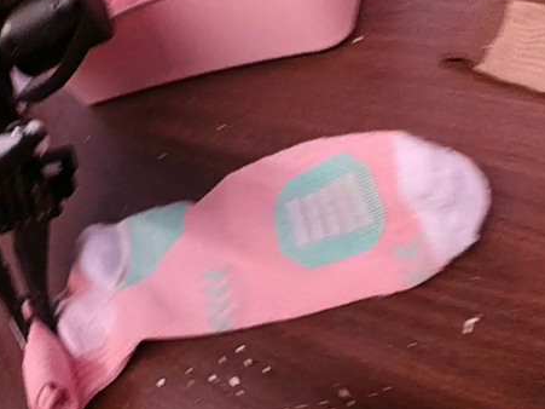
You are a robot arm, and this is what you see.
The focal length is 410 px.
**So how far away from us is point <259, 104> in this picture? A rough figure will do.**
27 centimetres.

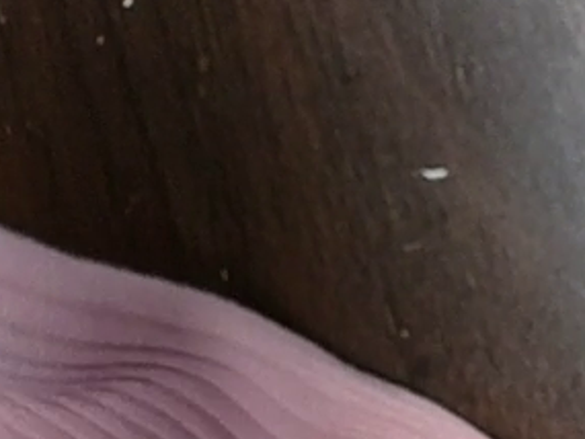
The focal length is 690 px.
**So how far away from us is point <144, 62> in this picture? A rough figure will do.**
9 centimetres.

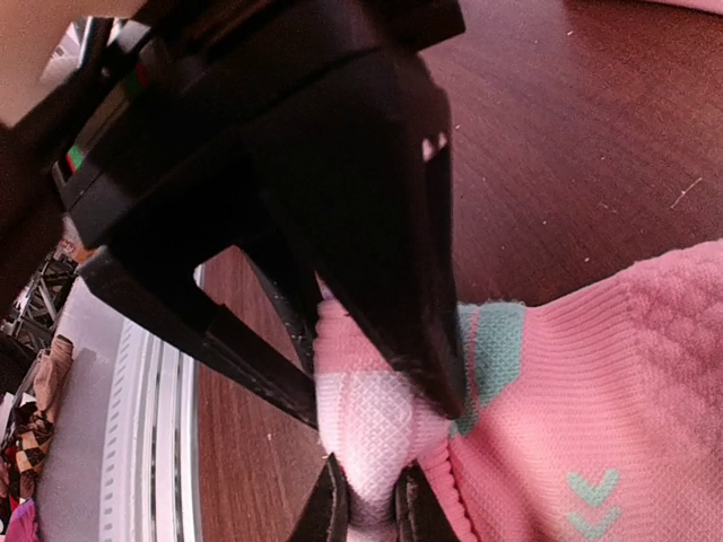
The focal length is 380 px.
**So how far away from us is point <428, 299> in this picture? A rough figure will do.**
6 centimetres.

